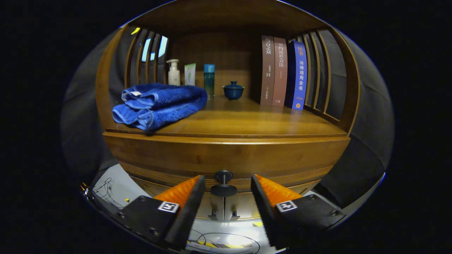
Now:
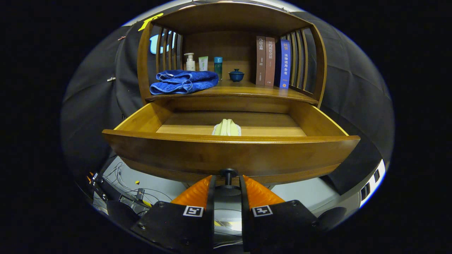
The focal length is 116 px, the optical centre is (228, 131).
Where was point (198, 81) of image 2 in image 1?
[172, 105]
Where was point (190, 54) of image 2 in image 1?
[174, 61]
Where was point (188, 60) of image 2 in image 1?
[171, 69]
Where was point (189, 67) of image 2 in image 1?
[171, 79]
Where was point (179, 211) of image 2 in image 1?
on the gripper
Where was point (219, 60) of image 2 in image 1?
[210, 68]
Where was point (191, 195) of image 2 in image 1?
on the gripper
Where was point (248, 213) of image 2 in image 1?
on the gripper
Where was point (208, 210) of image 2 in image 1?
on the gripper
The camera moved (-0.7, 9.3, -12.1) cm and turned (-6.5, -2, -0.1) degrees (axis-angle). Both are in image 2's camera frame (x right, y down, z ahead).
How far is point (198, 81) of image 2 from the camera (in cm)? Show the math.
Same point in image 1: (172, 105)
Lens distortion: too large to triangulate
Estimated depth ≈ 30.6 cm
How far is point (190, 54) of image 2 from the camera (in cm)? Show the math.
Same point in image 1: (174, 61)
Lens distortion: too large to triangulate
Estimated depth ≈ 39.7 cm
